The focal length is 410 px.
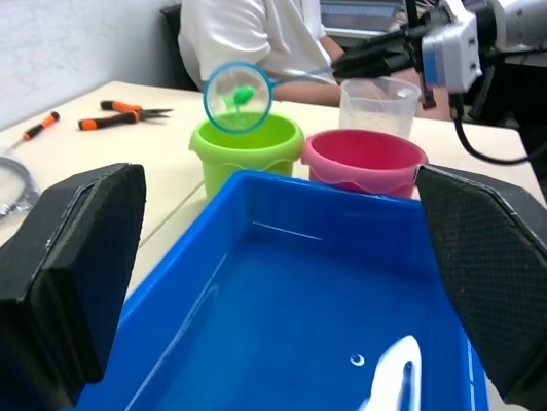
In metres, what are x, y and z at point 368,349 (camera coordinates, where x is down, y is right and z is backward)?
(0.098, 0.064, -0.279)

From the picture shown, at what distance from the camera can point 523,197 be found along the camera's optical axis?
0.236 feet

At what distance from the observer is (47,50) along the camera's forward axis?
0.672 meters

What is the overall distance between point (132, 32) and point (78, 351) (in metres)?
0.909

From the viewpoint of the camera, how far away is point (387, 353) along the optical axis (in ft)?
0.895

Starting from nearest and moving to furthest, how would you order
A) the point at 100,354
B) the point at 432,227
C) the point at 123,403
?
the point at 100,354 → the point at 432,227 → the point at 123,403

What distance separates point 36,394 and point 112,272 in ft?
0.072

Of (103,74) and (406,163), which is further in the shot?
(103,74)

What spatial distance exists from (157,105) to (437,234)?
698mm

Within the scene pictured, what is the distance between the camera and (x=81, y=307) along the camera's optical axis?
61mm

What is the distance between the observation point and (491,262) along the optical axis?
0.236ft

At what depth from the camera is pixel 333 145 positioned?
404 millimetres

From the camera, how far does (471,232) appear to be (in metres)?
0.078

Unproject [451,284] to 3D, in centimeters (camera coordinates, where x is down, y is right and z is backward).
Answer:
(1.6, 3.7, -8.6)

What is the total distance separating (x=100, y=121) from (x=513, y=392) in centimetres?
66.2

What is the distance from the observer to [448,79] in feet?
1.170

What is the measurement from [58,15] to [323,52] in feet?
1.860

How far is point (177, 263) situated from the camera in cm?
25.6

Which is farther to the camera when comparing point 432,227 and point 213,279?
point 213,279

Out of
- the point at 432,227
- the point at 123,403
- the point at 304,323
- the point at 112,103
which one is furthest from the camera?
the point at 112,103

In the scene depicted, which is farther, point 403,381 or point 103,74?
point 103,74

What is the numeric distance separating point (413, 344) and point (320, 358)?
0.065m

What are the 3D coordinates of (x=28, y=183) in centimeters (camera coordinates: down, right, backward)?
(-2.6, -29.4, -46.2)
